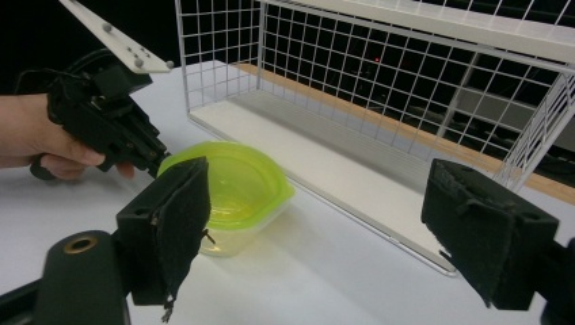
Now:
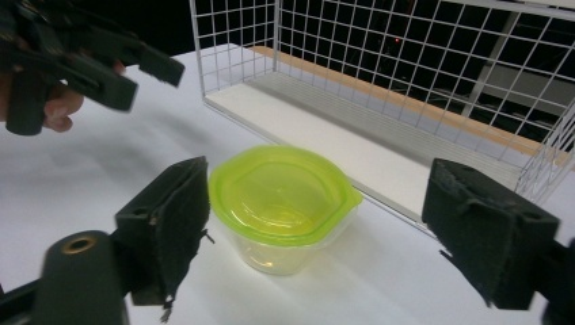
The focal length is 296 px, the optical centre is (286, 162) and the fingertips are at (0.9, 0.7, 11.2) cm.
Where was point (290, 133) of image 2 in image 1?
[272, 149]
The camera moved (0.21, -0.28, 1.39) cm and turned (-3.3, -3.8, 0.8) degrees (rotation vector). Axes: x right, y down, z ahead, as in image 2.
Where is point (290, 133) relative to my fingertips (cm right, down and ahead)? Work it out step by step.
Same point in image 1: (272, 149)
Lens distortion: small
Corrected for the turn = (272, 149) rotated by (3.3, 3.8, -0.8) degrees = (291, 132)
Disparity in x = 291 - 290 = 1 px, too small to triangulate
Depth by eye ≈ 37.0 cm
Right of the camera = (x - centre x) · depth / focal length = (290 - 286) · 37.0 / 296 = 0.5 cm
Down from the camera = (y - centre y) · depth / focal length = (133 - 162) · 37.0 / 296 = -3.6 cm
From the fingertips = (right, down, depth) - fingertips = (0.5, -3.6, 37.0) - (0.9, 0.7, 11.2) = (-0.4, -4.3, 25.8) cm
Between the fingers? no
